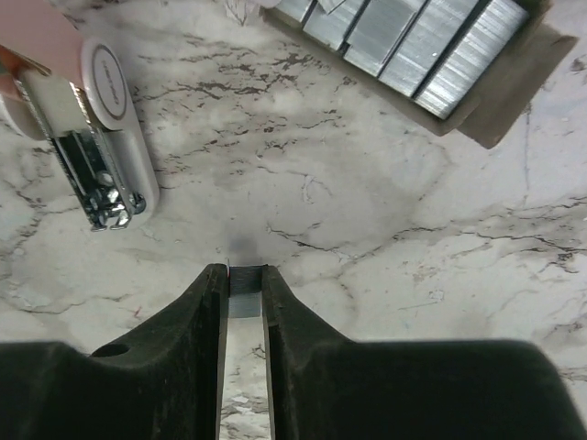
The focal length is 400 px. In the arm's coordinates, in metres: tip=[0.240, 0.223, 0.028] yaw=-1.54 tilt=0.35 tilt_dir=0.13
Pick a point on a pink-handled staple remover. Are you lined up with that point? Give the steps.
Pink-handled staple remover: at (5, 43)
Where the gripper would land: (246, 249)
Error right in the picture ≈ -0.041 m
Error up in the picture ≈ 0.083 m
Picture right, in the arm's axes = (cos(yaw), sin(yaw)) = (cos(-1.54), sin(-1.54)) = (0.031, -1.000)
Picture up, in the arm's axes = (-sin(yaw), cos(yaw)) = (1.000, 0.031)
Move = error right × picture right + error up × picture up = -0.041 × (0.031, -1.000) + 0.083 × (1.000, 0.031) = (0.082, 0.044) m
New position = tip + move = (0.240, 0.223) + (0.082, 0.044) = (0.322, 0.267) m
Length of the move = √(0.082² + 0.044²) = 0.093 m
Lined up (within 0.02 m)? 0.093 ≥ 0.02, so no
